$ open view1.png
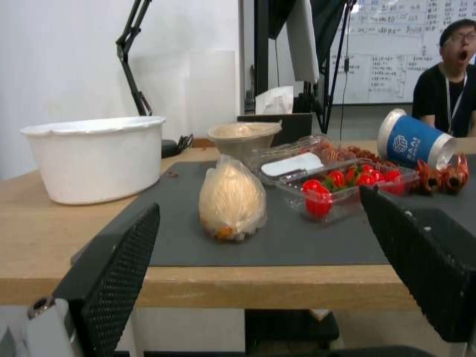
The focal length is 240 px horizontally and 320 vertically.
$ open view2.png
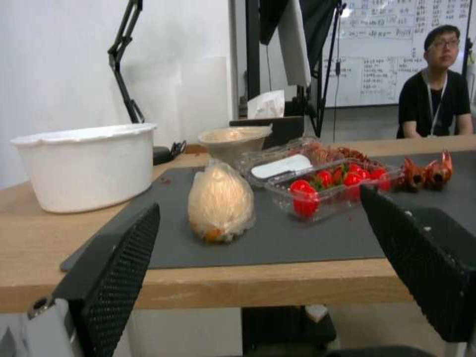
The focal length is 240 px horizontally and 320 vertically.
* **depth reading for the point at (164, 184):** 500 millimetres
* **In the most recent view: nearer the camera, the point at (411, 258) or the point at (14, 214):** The point at (411, 258)
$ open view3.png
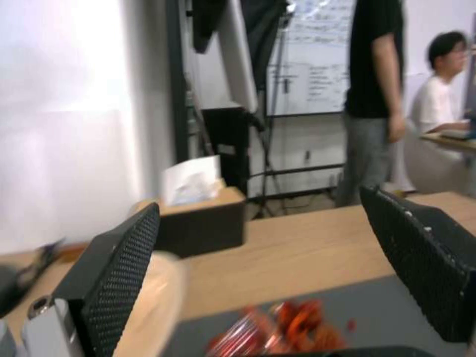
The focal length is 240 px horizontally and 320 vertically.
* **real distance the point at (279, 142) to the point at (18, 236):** 2360 millimetres
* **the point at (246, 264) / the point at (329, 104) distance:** 2219 millimetres
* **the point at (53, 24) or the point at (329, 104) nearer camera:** The point at (53, 24)
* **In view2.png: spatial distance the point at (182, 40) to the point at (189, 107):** 173 millimetres
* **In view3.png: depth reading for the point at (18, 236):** 504 millimetres
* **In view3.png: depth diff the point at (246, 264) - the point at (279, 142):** -2095 millimetres
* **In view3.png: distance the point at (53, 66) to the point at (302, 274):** 574 millimetres
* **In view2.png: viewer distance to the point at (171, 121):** 857 millimetres
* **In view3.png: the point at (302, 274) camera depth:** 503 millimetres
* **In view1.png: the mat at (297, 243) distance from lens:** 263 millimetres
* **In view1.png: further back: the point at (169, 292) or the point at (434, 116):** The point at (434, 116)
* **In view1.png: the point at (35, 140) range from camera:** 353 millimetres
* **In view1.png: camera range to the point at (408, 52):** 2375 millimetres
